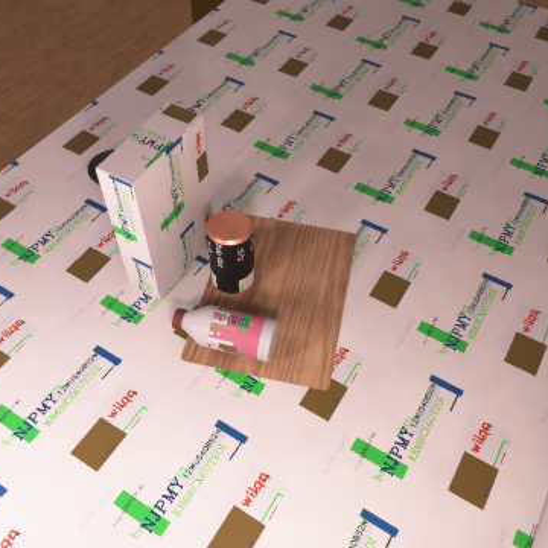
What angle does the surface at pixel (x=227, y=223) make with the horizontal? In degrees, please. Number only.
0
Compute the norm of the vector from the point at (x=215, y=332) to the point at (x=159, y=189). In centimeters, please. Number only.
20.3
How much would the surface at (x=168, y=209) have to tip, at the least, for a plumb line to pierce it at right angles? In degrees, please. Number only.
90
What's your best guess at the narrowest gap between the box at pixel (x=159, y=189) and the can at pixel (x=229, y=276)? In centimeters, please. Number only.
4.0
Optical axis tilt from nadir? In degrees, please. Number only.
37
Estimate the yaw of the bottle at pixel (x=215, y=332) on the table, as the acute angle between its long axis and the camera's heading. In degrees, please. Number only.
76
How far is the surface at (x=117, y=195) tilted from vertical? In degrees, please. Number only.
0
